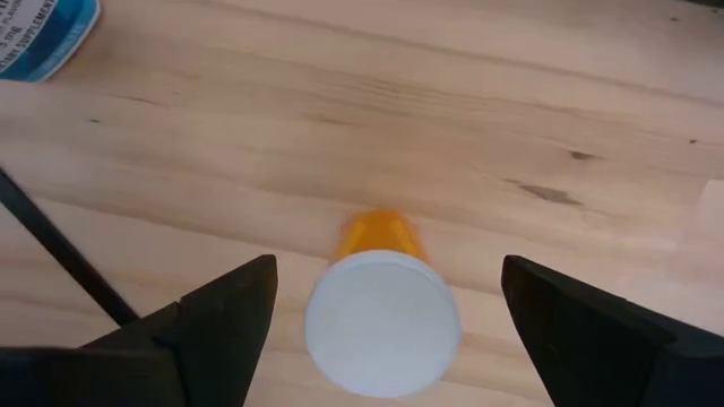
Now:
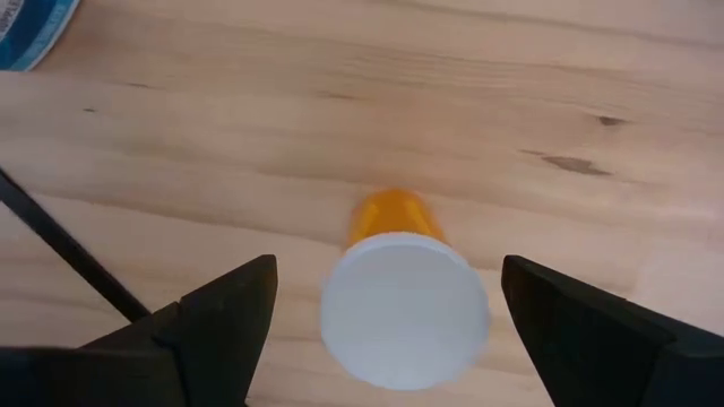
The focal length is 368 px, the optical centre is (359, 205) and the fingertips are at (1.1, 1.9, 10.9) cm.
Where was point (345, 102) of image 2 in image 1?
[337, 126]
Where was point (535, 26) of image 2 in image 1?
[518, 68]
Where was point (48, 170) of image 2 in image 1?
[51, 175]
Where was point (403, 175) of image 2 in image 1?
[389, 197]
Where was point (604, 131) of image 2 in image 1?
[577, 165]
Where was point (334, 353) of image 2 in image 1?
[316, 360]
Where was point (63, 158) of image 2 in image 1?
[66, 165]
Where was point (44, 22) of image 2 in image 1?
[62, 39]
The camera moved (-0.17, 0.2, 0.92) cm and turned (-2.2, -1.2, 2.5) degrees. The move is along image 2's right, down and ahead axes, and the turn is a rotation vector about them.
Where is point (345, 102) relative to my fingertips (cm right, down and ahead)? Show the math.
Match in image 1: (337, 126)
Lens distortion: small, but the shift is too small to rely on once the turn is undone
Depth by eye ≈ 14.5 cm
Right of the camera = (x - centre x) * depth / focal length = (345 - 359) * 14.5 / 368 = -0.6 cm
Down from the camera = (y - centre y) * depth / focal length = (102 - 205) * 14.5 / 368 = -4.1 cm
From the fingertips = (right, down, depth) - fingertips = (-0.6, -4.1, 14.5) - (1.1, 1.9, 10.9) = (-1.7, -6.0, 3.6) cm
Between the fingers? no
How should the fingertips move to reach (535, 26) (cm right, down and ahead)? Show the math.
Match in image 1: (518, 68)
Lens distortion: small
With the camera's turn undone = (518, 68) rotated by (2.2, 1.2, -2.5) degrees = (523, 43)
Shift in y = 43 - 26 = 17 px
Pixels from centre = 43 - 205 = -162 px
Depth = (focal length * move down - pixels from centre * move ahead) / shift = (368 * 0.2 - (-162) * 0.92) / 17 = (73.6 - (-149.04)) / 17 = 222.64 / 17 = 13.1 cm
Right of the camera = (x - centre x) * depth / focal length = (535 - 359) * 13.1 / 368 = 6.3 cm
Down from the camera = (y - centre y) * depth / focal length = (26 - 205) * 13.1 / 368 = -6.4 cm
From the fingertips = (right, down, depth) - fingertips = (6.3, -6.4, 13.1) - (1.1, 1.9, 10.9) = (5.2, -8.3, 2.2) cm
Between the fingers? no
